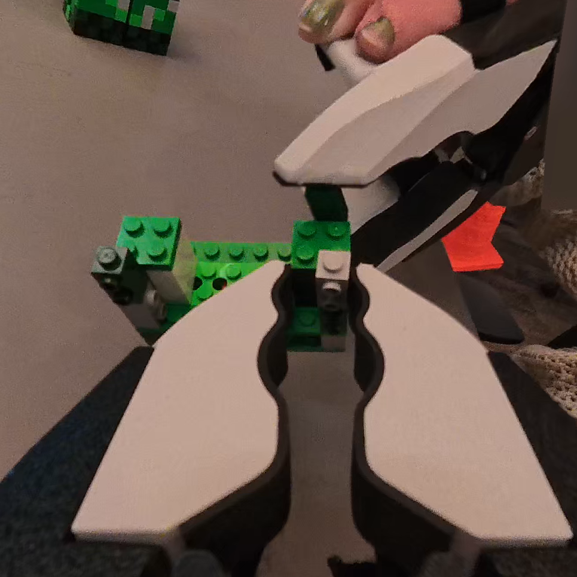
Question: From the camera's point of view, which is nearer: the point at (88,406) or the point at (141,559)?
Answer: the point at (141,559)

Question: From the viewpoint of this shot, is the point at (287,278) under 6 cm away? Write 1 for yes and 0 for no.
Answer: 0

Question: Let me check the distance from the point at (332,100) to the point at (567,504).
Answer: about 47.6 cm

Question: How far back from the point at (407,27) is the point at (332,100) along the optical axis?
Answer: about 35.9 cm

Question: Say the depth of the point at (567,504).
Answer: about 6.3 cm

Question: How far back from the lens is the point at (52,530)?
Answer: about 6.4 cm

